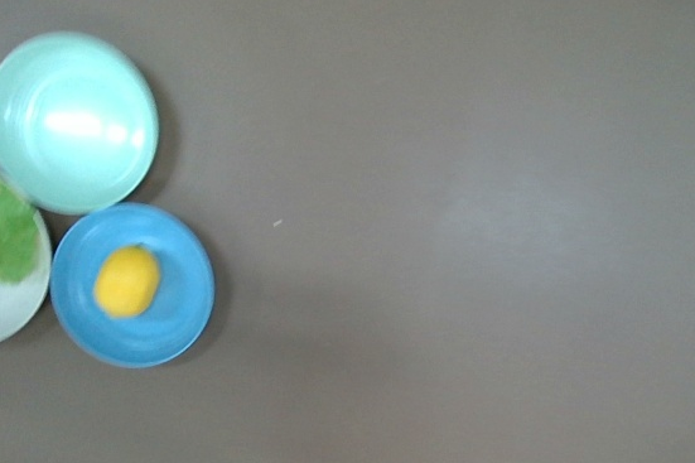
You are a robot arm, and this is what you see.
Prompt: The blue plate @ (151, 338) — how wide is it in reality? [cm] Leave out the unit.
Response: 20.1

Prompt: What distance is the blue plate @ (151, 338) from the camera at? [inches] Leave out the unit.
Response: 24.3

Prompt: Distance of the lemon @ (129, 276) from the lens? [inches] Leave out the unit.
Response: 22.1

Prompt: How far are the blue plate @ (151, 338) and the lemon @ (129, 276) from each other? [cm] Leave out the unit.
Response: 9.4

